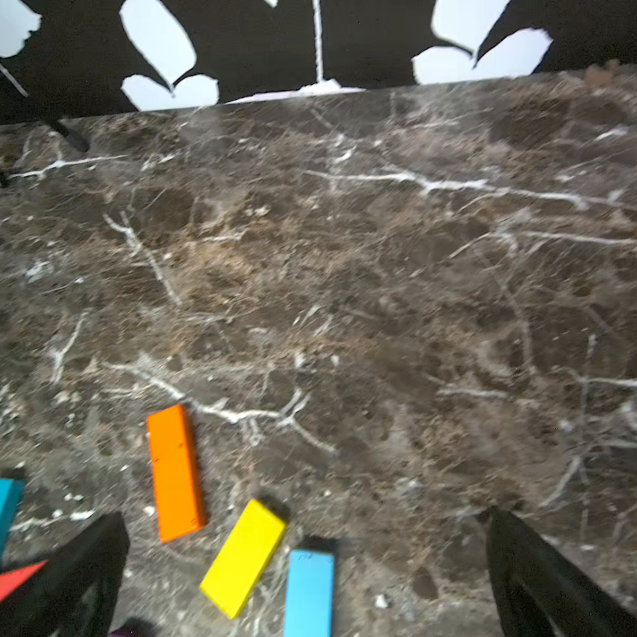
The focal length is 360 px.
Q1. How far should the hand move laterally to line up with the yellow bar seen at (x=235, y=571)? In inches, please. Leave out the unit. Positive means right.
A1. -1.7

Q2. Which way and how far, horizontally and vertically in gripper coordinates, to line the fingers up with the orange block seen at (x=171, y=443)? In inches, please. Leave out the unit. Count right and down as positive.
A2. (-4.0, +4.5)

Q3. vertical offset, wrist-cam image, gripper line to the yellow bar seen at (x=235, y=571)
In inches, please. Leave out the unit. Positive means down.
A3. +6.0

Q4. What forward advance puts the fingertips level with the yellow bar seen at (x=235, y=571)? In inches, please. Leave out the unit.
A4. 3.2

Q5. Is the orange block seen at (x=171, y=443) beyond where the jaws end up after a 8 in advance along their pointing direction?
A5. No

